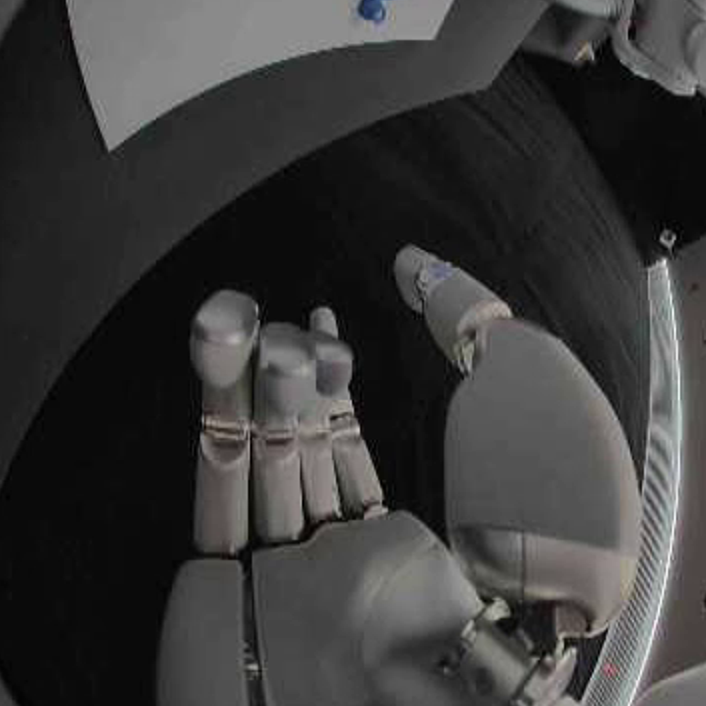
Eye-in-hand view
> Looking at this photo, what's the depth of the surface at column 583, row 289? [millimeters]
around 1038 mm
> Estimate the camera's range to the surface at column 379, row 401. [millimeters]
around 548 mm
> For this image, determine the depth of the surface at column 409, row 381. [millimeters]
around 582 mm
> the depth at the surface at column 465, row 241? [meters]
around 0.794 m
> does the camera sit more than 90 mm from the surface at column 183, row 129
yes
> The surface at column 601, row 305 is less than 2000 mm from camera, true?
yes
